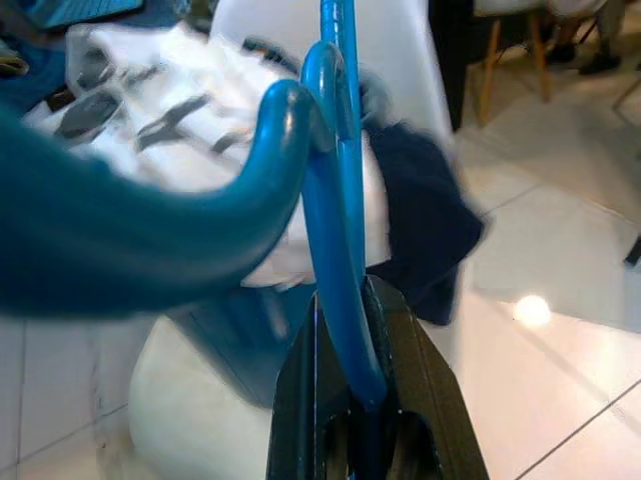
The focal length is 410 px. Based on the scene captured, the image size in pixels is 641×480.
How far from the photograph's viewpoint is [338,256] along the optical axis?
6.3cm

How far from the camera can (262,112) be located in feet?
0.190

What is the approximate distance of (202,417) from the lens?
0.506 meters

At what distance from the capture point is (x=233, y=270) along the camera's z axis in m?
0.054

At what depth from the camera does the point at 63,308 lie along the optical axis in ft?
0.164

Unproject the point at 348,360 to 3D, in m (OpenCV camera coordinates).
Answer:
(0.005, 0.021, 0.067)

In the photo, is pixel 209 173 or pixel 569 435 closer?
pixel 209 173

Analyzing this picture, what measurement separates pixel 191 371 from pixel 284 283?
0.326 m

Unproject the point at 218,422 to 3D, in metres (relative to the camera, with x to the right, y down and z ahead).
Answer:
(-0.123, 0.232, 0.499)

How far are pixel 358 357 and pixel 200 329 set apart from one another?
0.333 meters

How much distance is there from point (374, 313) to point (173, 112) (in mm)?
215

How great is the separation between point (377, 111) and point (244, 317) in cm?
20.8

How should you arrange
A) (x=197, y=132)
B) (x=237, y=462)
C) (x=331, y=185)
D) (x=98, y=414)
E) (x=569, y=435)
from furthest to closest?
(x=98, y=414), (x=569, y=435), (x=237, y=462), (x=197, y=132), (x=331, y=185)

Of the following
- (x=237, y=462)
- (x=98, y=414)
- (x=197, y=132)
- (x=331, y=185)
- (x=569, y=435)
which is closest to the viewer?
(x=331, y=185)

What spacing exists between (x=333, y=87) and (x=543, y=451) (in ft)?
2.967

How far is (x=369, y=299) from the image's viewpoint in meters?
0.087

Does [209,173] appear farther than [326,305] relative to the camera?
Yes

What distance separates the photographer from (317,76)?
75 millimetres

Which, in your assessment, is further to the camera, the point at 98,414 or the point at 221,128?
the point at 98,414

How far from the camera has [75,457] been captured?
0.864 m

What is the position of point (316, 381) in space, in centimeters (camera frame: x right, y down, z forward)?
(0.0, 2.5, 7.0)

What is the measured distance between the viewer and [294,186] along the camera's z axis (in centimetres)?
5.6

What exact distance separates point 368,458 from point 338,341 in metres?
0.023
